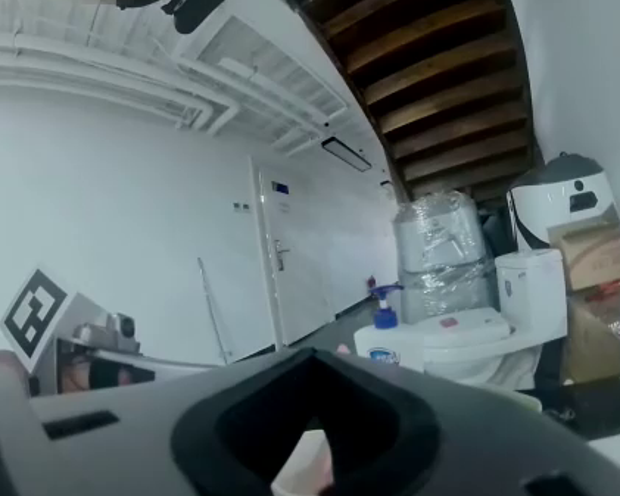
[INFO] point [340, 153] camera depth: 2.77m
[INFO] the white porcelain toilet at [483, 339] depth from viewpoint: 0.64m
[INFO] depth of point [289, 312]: 2.33m
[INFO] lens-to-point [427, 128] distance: 1.58m
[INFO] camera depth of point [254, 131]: 2.36m
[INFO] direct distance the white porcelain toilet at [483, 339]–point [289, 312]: 1.92m
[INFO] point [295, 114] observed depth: 2.03m
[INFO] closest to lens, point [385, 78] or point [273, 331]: point [385, 78]
